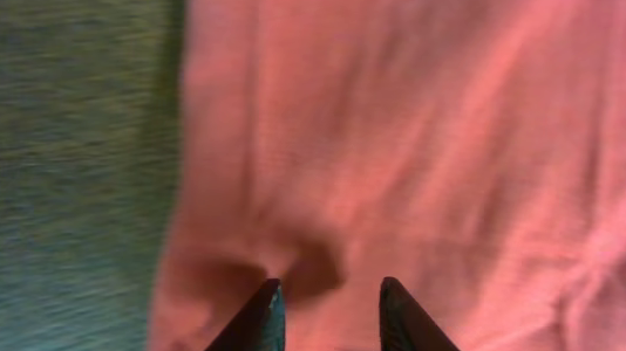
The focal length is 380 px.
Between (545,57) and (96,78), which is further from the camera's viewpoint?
(545,57)

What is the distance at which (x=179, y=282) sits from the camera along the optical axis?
0.102 metres

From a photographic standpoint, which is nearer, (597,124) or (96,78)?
(96,78)

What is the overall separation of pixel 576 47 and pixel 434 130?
6.4cm

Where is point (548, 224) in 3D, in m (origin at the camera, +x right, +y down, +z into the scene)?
(0.082, 0.017, 0.128)

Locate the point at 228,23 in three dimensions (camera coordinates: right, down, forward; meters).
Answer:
(-0.022, -0.040, 0.099)

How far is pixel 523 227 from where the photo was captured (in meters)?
0.126

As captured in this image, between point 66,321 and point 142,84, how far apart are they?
0.061 m

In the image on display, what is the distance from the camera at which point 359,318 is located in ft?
0.381

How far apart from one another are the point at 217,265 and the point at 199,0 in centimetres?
6.9

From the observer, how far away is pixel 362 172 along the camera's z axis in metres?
0.112

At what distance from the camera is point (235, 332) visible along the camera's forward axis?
0.069 metres

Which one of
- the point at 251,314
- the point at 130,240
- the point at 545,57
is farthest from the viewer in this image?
the point at 545,57

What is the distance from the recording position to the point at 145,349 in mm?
101

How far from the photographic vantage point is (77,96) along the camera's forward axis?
95mm

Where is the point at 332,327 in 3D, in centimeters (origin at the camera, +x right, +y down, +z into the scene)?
(0.6, 4.5, 11.4)

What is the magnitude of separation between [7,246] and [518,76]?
152mm

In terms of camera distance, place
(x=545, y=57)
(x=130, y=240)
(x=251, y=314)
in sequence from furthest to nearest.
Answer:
(x=545, y=57) > (x=130, y=240) > (x=251, y=314)

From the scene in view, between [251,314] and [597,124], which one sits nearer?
[251,314]

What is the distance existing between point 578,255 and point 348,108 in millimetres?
100

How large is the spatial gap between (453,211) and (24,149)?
4.66 inches

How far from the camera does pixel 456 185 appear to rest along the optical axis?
4.76 inches

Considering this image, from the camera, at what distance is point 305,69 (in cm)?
10.5
